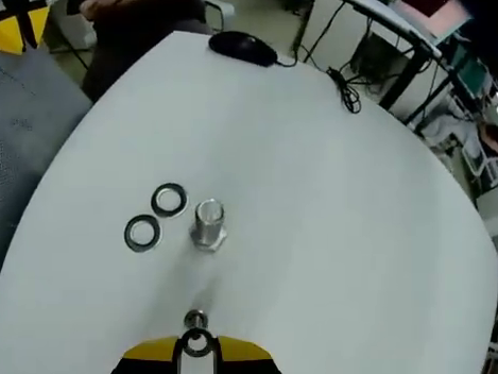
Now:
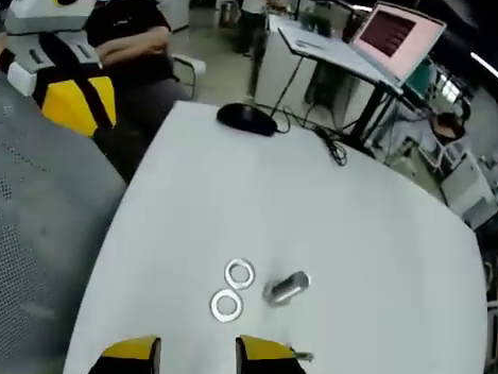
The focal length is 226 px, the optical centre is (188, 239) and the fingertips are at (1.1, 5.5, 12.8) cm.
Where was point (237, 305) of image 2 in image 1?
[156, 234]
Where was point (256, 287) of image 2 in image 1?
[183, 217]
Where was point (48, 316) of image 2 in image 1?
out of view
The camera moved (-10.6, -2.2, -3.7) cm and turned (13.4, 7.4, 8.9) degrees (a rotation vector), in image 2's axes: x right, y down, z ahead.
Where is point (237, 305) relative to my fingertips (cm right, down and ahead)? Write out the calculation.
Match in image 1: (156, 234)
Lens distortion: small
Without the rotation = (156, 234) rotated by (-13.4, -7.4, -8.9) degrees = (128, 296)
Disparity in x = 128 - 237 = -109 px
Pixels from centre = 128 - 188 = -60 px
Depth = (focal length * move right - pixels from centre * move ahead) / disparity = (226 * (-10.6) - (-60) * (-3.7)) / (-109) = (-2395.6 - 222) / (-109) = -2617.6 / (-109) = 24.0 cm
Right of the camera: about 5.4 cm
Down from the camera: about 7.3 cm
From the fingertips = (right, down, depth) - fingertips = (5.4, 7.3, 24.0) - (1.1, 5.5, 12.8) = (4.3, 1.8, 11.2) cm
Is that point where the fingertips would close? no
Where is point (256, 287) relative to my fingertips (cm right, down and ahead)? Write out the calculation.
Match in image 1: (183, 217)
Lens distortion: small
Without the rotation = (183, 217) rotated by (-13.4, -7.4, -8.9) degrees = (154, 273)
Disparity in x = 154 - 256 = -102 px
Pixels from centre = 154 - 188 = -34 px
Depth = (focal length * move right - pixels from centre * move ahead) / disparity = (226 * (-10.6) - (-34) * (-3.7)) / (-102) = (-2395.6 - 125.8) / (-102) = -2521.4 / (-102) = 24.7 cm
Right of the camera: about 7.8 cm
Down from the camera: about 5.5 cm
From the fingertips = (right, down, depth) - fingertips = (7.8, 5.5, 24.7) - (1.1, 5.5, 12.8) = (6.7, 0.0, 11.9) cm
Is that point where the fingertips would close? no
